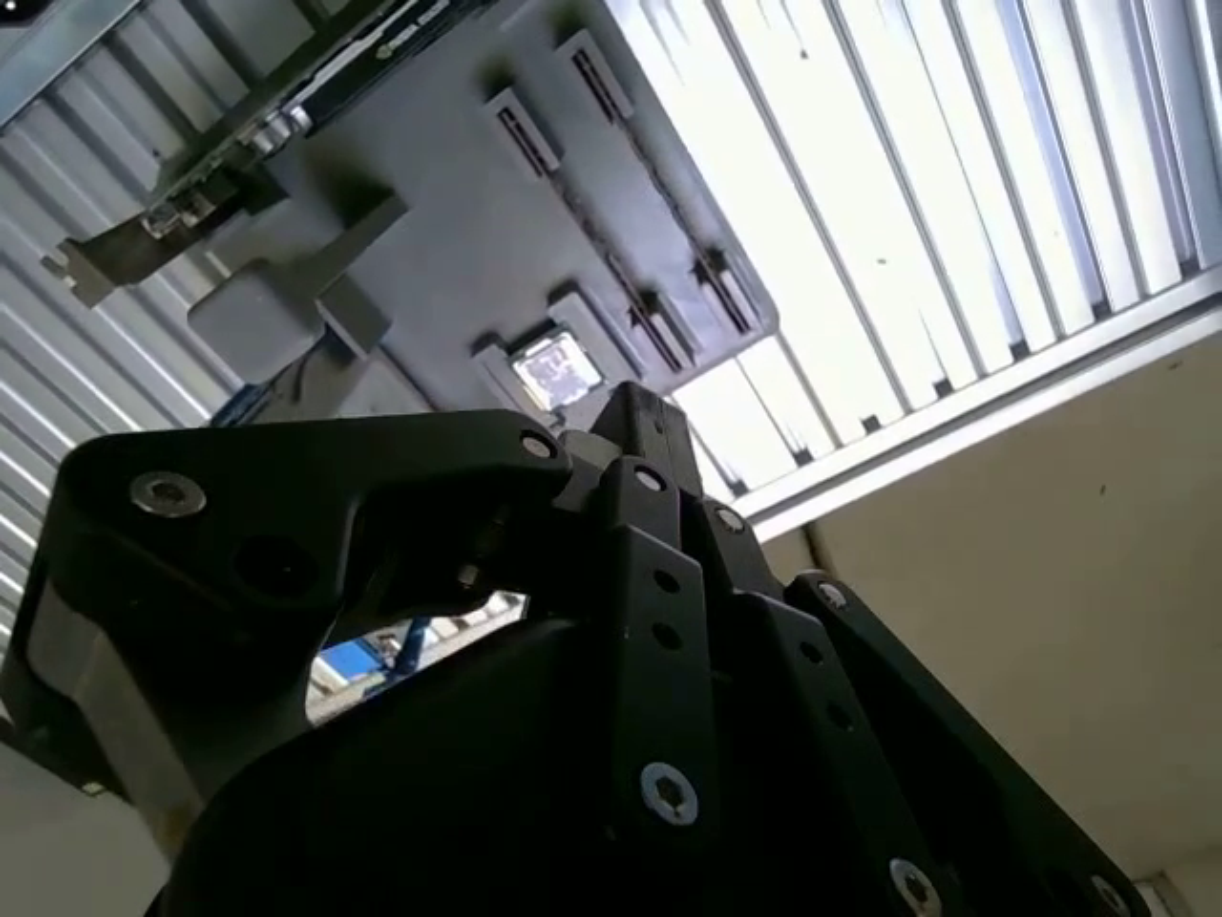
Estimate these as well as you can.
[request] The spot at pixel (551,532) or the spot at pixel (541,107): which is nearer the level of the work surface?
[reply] spot at pixel (541,107)
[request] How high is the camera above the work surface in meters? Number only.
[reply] 0.345
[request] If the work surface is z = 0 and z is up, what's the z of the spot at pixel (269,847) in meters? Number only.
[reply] 0.314
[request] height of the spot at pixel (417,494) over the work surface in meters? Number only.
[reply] 0.266
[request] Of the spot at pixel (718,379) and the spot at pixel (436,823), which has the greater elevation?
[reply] spot at pixel (436,823)
